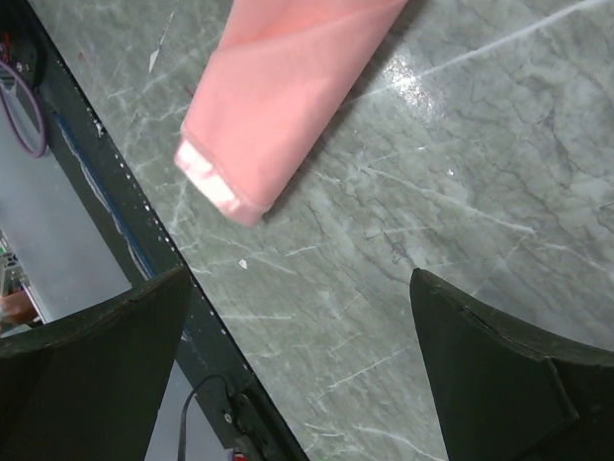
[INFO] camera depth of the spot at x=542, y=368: 6.4 cm
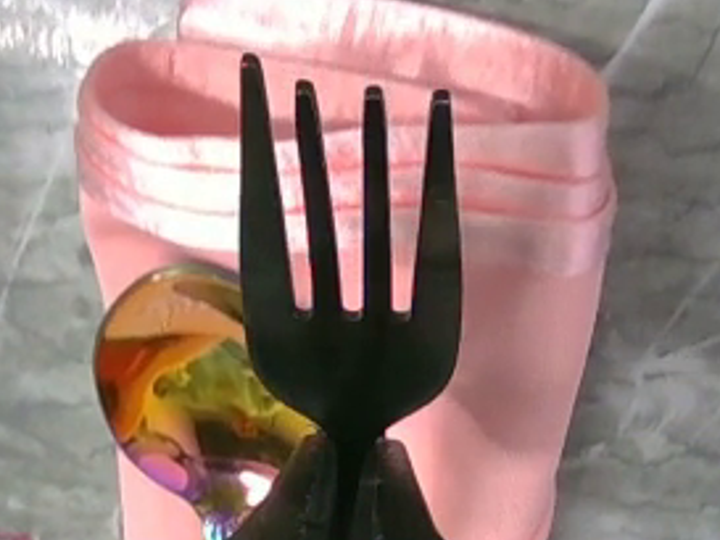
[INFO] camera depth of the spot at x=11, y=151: 19.7 cm
